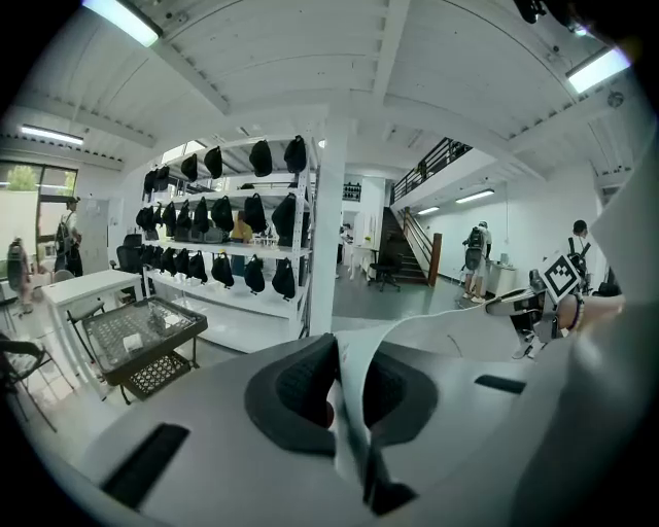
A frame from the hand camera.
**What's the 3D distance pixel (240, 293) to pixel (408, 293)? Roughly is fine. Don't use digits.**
Two hundred sixty-three centimetres

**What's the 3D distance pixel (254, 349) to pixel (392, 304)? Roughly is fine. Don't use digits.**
One hundred eighty-five centimetres

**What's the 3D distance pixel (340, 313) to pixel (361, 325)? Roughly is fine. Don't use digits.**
Twenty-nine centimetres

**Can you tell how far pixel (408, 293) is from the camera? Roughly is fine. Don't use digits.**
Two hundred sixty-four centimetres

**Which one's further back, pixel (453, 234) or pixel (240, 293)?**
Pixel (453, 234)

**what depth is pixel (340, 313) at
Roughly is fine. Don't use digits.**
One hundred seventy-seven centimetres

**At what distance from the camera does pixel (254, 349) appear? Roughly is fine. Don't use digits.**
One hundred twenty centimetres

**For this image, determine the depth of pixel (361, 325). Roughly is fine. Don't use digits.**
One hundred sixty-eight centimetres

